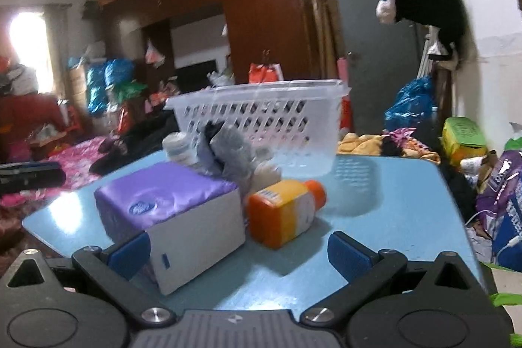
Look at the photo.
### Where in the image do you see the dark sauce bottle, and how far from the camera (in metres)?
No dark sauce bottle in view, so I can't say.

### Give a pixel on the orange bottle, and its distance along the optical axis in metres.
(284, 212), 0.236 m

